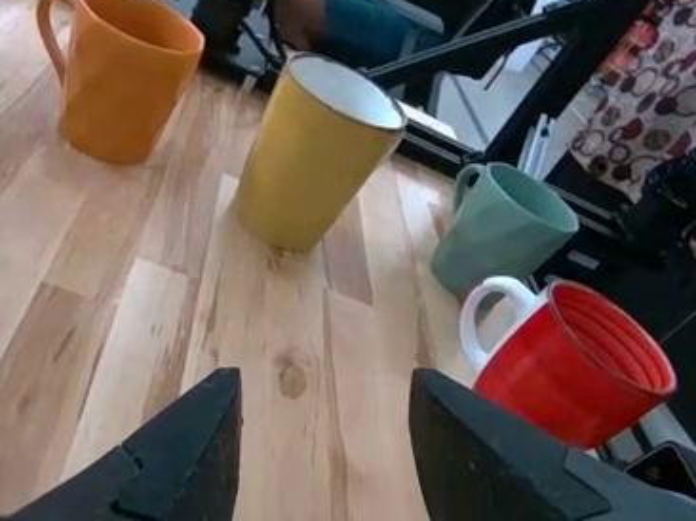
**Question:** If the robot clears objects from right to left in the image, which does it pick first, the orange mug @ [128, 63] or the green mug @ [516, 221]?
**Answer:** the green mug

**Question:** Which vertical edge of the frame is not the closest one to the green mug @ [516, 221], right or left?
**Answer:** left

